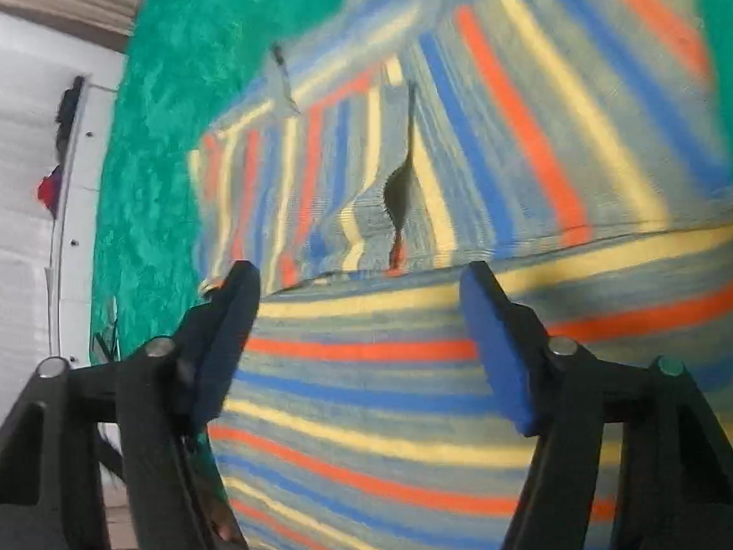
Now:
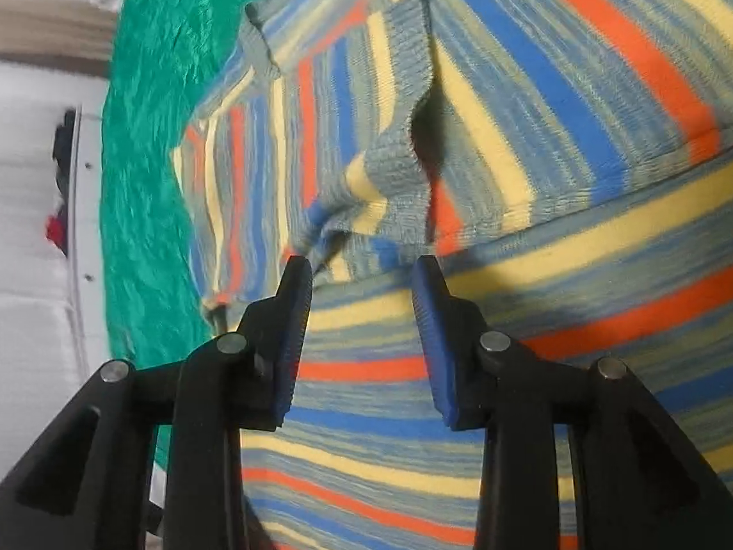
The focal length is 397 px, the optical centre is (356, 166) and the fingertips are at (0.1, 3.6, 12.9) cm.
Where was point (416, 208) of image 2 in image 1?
[384, 245]
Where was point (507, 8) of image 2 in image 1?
[467, 112]
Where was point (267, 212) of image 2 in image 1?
[269, 223]
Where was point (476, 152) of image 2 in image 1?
[425, 210]
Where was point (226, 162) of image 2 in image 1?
[239, 173]
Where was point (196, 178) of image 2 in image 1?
[210, 181]
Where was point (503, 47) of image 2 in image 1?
[457, 141]
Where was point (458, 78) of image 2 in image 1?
[424, 155]
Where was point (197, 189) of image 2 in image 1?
[210, 190]
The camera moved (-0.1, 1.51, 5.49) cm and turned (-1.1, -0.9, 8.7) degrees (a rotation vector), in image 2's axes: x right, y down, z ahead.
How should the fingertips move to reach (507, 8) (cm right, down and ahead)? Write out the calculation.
Same point in image 1: (467, 112)
Lens distortion: too large to triangulate
Depth by eye ~ 11.0 cm
Right of the camera ~ 4.7 cm
Down from the camera ~ -4.9 cm
Offset = (right, down, depth) - fingertips = (4.7, -4.9, 11.0) - (0.1, 3.6, 12.9) = (4.6, -8.5, -1.9) cm
Between the fingers? no
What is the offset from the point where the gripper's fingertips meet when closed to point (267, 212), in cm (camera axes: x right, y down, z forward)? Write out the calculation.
Same point in image 1: (269, 223)
Lens distortion: small
With the camera's turn undone = (269, 223) rotated by (1.1, 0.9, -8.7) degrees = (285, 227)
Shift in x = 285 - 267 = 18 px
Pixels from centre = 285 - 356 = -71 px
Depth = (focal length * move right - pixels from centre * move ahead) / shift = (397 * (-0.1) - (-71) * 5.49) / 18 = (-39.7 - (-389.79)) / 18 = 350.09 / 18 = 19.4 cm
Right of the camera = (x - centre x) * depth / focal length = (267 - 356) * 19.4 / 397 = -4.3 cm
Down from the camera = (y - centre y) * depth / focal length = (212 - 166) * 19.4 / 397 = 2.2 cm
Offset = (right, down, depth) - fingertips = (-4.3, 2.2, 19.4) - (0.1, 3.6, 12.9) = (-4.4, -1.4, 6.5) cm
Between the fingers? no
